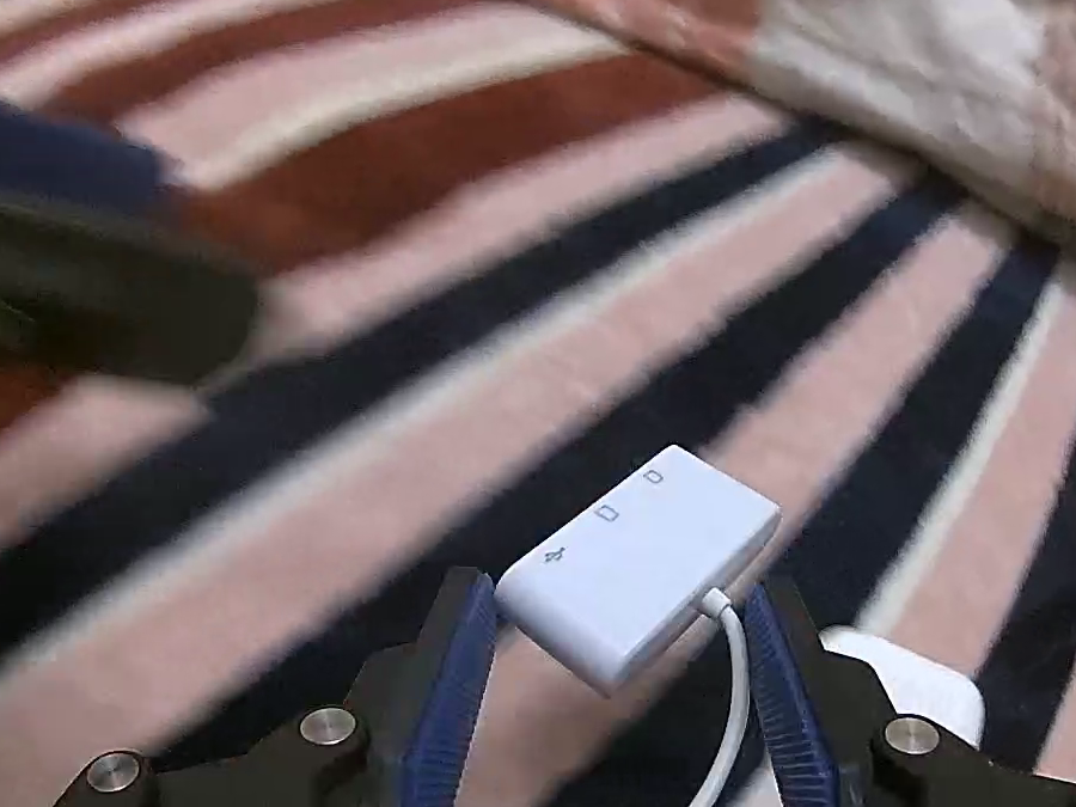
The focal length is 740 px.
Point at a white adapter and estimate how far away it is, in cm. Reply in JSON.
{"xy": [642, 566], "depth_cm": 11.7}
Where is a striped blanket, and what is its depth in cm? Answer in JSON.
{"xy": [397, 356], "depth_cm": 21.3}
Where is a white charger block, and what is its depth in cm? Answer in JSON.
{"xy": [911, 685], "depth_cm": 15.8}
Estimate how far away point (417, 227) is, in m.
0.252
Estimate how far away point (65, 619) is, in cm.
13.8
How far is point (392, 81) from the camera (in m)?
0.318
